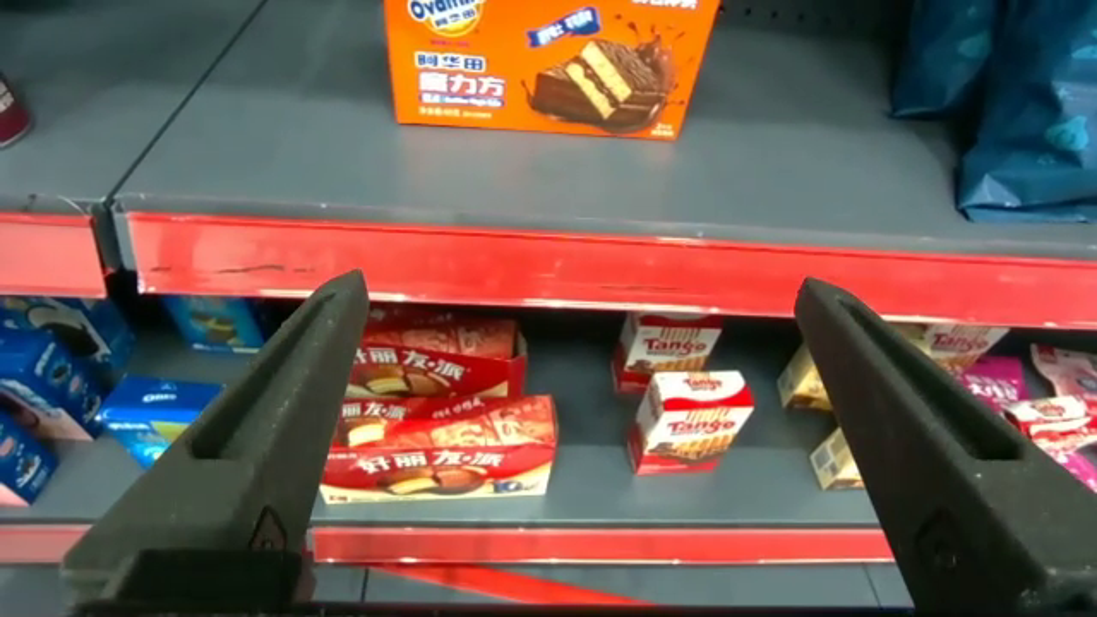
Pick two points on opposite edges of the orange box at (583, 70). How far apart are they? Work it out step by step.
True span ≈ 17.7 cm
Endpoints: (391, 70), (698, 70)
Apparent span = 698 - 391 = 307 px
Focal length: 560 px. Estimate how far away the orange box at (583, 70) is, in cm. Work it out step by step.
Distance from the camera = focal length · true span / apparent span = 560 · 17.7 / 307 = 32.3 cm
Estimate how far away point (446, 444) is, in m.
0.539
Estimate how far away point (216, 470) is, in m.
0.073
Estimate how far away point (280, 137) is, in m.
0.325
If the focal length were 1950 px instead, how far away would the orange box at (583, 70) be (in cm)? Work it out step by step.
Distance from the camera = focal length · true span / apparent span = 1950 · 17.7 / 307 = 112.4 cm
